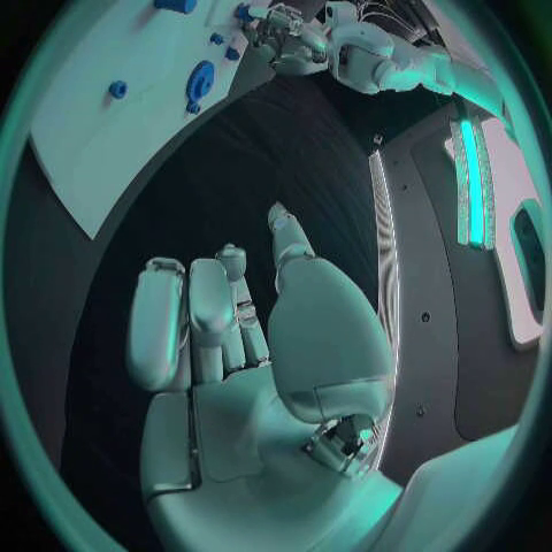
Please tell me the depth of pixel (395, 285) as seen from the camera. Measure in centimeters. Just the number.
129.0

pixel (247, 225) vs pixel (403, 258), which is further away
pixel (403, 258)

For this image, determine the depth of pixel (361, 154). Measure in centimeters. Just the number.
192.8

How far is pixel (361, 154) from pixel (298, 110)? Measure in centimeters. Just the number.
145.5

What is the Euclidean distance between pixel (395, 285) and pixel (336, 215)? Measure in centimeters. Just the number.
91.1

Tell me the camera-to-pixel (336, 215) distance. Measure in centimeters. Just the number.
111.1

